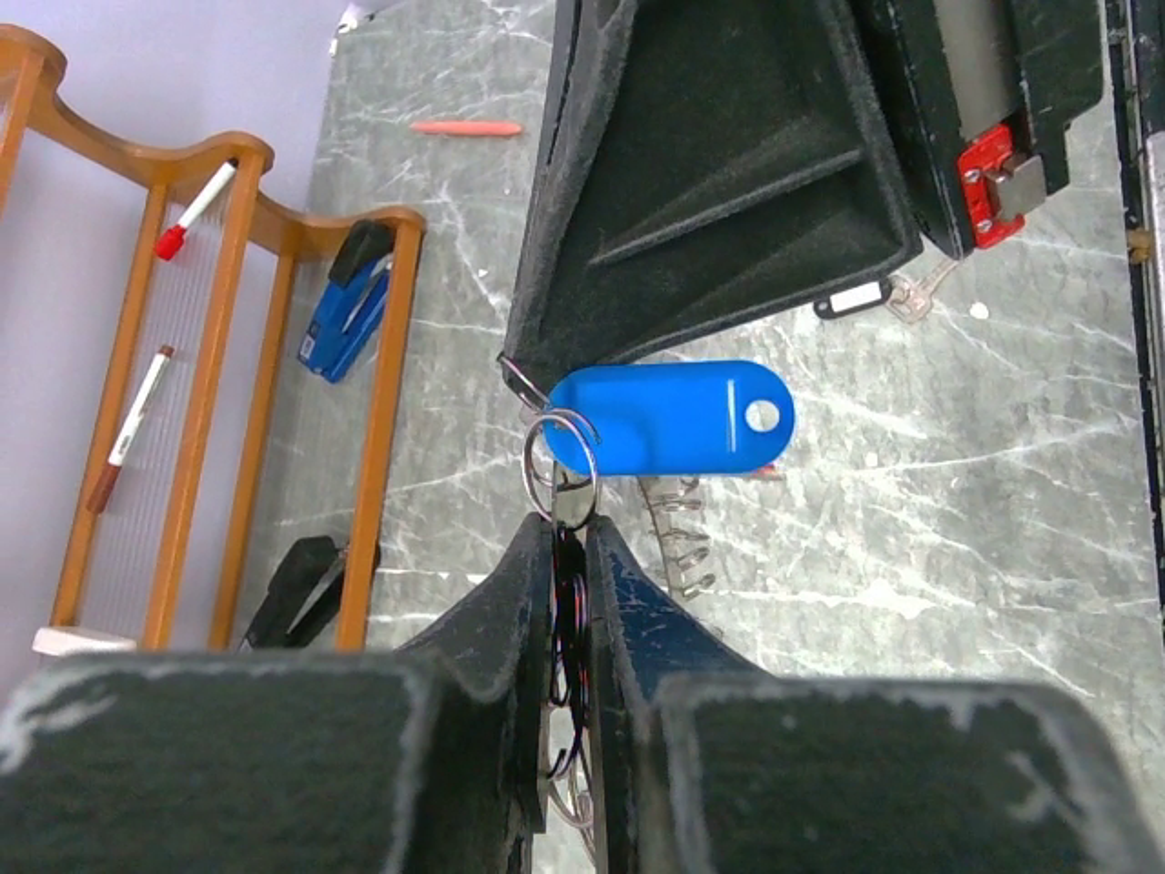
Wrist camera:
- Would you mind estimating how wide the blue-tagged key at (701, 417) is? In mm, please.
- 21 mm
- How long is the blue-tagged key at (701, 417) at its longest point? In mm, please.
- 39 mm
